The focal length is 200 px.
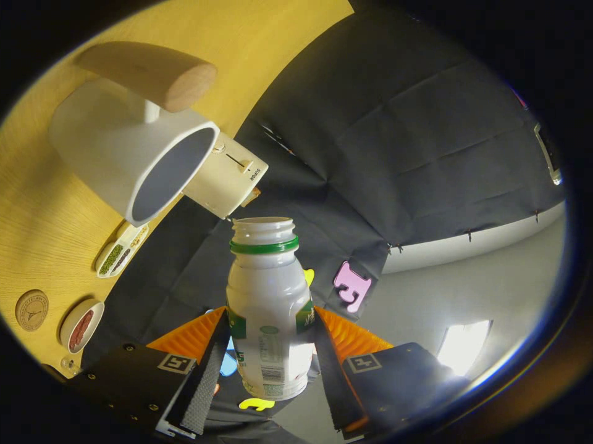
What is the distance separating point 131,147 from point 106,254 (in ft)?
1.107

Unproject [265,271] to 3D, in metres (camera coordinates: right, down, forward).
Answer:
(-0.016, 0.030, 0.103)

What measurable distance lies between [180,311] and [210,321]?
2.278 ft

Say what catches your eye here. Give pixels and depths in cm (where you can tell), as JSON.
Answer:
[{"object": "cup", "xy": [135, 154], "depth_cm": 5.6}, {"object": "table", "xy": [27, 209]}, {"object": "bottle", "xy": [268, 308], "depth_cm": 9.8}, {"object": "cream appliance", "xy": [228, 179], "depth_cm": 41.8}]

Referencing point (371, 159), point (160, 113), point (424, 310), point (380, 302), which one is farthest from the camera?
point (380, 302)

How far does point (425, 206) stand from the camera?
4.018 feet

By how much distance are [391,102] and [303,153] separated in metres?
0.672

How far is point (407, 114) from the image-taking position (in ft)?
2.496

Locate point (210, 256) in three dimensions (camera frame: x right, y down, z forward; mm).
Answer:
(-337, 155, 742)

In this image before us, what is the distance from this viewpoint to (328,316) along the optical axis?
12.0cm

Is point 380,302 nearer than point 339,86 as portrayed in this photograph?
No

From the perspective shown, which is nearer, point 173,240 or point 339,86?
point 173,240

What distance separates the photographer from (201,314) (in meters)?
0.643

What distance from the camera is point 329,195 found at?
4.531 ft

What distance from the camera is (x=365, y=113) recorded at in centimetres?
85.4

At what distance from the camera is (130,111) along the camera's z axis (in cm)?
4.9

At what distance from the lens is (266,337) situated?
3.85 inches

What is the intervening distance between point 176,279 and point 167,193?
67.2 centimetres
